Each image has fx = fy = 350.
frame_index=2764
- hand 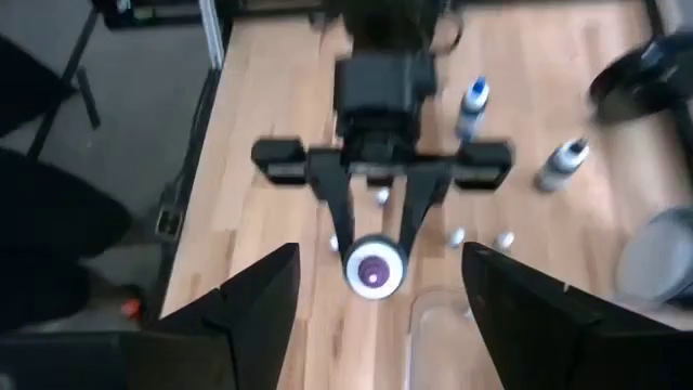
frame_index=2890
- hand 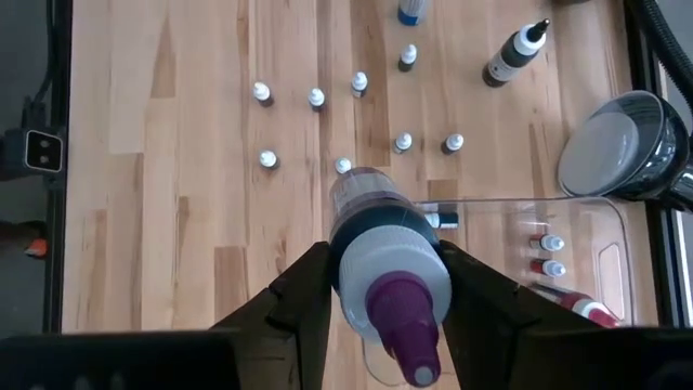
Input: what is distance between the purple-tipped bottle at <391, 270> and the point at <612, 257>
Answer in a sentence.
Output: The purple-tipped bottle at <391, 270> and the point at <612, 257> sit about 47.1 cm from each other.
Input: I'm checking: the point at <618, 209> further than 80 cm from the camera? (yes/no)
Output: No.
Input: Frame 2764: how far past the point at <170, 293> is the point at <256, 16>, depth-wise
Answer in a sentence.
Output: The point at <256, 16> is farther from the camera than the point at <170, 293> by 16.6 cm.
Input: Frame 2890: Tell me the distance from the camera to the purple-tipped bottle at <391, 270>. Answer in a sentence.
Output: Along the camera's viewing axis, the purple-tipped bottle at <391, 270> is 8.7 cm out.
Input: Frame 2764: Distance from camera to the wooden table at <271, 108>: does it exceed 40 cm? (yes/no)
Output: Yes.
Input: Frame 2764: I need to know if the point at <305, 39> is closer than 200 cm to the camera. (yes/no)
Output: Yes.
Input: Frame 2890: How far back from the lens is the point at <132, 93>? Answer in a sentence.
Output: The point at <132, 93> sits 44.6 cm from the camera.
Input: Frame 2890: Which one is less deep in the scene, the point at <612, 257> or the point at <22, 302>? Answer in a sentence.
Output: From the camera's viewpoint, the closer of the point at <612, 257> and the point at <22, 302> is the point at <612, 257>.
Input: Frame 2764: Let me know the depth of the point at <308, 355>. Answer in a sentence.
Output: In camera coordinates, the point at <308, 355> has a depth of 47.4 cm.
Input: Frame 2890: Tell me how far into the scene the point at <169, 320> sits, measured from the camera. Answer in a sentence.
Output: The range from the camera to the point at <169, 320> is 43.3 cm.
